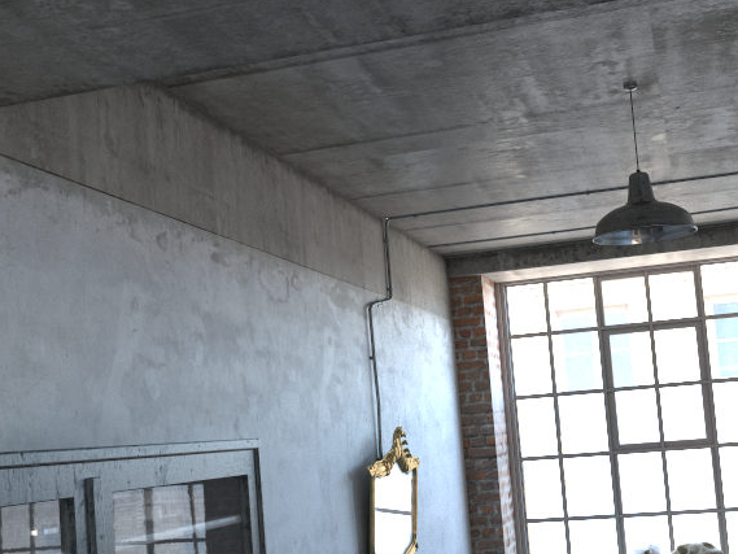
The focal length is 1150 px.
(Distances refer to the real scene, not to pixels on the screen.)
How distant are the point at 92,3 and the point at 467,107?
10.3 ft

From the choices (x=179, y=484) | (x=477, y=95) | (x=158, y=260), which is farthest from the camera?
(x=477, y=95)

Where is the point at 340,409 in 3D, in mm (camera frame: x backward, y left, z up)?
(-7118, 177, -823)

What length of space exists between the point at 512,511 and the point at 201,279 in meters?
6.43

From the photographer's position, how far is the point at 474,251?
10493 millimetres

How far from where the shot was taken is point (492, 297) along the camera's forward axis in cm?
1113

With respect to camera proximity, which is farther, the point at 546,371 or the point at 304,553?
the point at 546,371

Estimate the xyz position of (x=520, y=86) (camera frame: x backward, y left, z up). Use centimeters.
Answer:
(-560, -73, 92)

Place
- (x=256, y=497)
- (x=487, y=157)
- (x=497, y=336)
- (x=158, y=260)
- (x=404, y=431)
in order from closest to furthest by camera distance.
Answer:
(x=256, y=497), (x=158, y=260), (x=487, y=157), (x=404, y=431), (x=497, y=336)

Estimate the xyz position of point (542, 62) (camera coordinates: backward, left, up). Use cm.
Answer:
(-527, -79, 97)

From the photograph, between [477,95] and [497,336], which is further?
[497,336]

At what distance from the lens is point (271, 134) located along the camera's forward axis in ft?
20.0

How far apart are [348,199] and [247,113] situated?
218 cm

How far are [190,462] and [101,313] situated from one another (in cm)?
100

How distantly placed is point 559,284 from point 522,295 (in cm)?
38

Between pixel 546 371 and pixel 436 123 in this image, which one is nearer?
pixel 436 123

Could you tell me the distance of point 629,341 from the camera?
433 inches

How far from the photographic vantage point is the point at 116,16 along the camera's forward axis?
310 centimetres

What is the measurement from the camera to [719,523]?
10.6 meters

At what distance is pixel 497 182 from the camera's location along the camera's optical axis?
7689mm

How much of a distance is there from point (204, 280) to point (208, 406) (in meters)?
0.59

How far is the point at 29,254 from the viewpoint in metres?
3.98

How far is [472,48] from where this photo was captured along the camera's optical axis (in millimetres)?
5007
